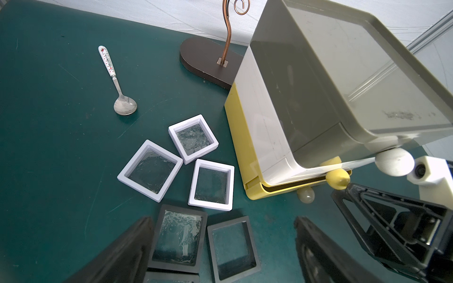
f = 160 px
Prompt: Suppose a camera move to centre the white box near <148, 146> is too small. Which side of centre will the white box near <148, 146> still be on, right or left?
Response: Left

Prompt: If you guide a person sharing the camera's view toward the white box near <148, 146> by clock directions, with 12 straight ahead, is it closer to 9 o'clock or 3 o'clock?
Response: 9 o'clock

